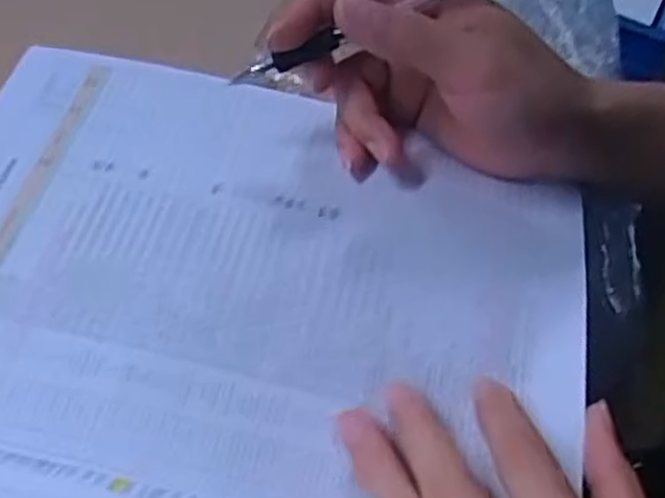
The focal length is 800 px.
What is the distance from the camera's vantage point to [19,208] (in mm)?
359

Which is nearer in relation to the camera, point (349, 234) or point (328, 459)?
point (328, 459)

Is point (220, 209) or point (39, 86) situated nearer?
point (220, 209)

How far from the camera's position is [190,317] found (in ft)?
1.086

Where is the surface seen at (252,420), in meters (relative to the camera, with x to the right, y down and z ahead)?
(-0.031, 0.067, 0.313)

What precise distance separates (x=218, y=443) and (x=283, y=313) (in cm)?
6.0

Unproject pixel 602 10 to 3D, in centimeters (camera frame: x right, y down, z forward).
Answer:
(15.8, -13.9, 46.4)

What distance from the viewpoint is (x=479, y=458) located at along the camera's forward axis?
1.021 ft

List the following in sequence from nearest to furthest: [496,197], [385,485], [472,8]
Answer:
1. [385,485]
2. [472,8]
3. [496,197]

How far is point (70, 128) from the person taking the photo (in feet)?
1.265

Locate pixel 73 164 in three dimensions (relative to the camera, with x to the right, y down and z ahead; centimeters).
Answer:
(-12.0, -3.9, 37.4)

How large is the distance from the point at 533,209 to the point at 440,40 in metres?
0.096

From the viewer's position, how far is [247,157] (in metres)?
0.383

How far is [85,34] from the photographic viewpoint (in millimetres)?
709

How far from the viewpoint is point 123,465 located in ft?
0.975

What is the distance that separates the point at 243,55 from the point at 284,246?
45.4cm

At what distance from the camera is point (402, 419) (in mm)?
304

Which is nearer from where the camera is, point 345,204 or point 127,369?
point 127,369

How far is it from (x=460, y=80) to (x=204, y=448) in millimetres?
180

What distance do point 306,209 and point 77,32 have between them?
0.431 meters

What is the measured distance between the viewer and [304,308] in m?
0.338

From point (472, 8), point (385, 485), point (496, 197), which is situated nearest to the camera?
point (385, 485)

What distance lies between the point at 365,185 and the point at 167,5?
38.9 cm
